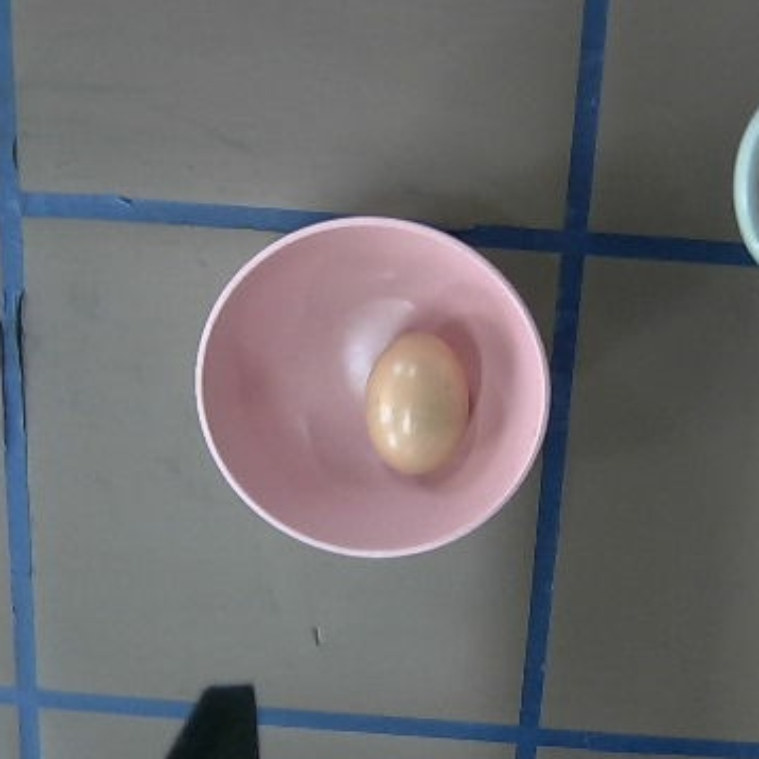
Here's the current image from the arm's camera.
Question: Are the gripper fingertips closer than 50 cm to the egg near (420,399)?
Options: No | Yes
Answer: Yes

